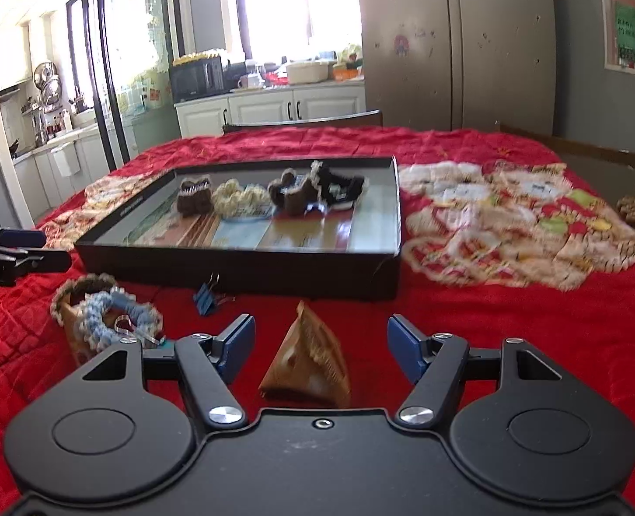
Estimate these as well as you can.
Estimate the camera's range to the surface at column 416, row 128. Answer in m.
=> Approximately 1.351 metres
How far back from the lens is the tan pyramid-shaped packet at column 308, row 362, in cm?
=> Approximately 15.7 centimetres
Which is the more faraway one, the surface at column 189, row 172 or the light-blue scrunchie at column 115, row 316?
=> The surface at column 189, row 172
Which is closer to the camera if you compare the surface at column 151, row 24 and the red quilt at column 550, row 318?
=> The red quilt at column 550, row 318
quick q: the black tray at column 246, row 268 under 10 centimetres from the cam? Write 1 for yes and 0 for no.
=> 0
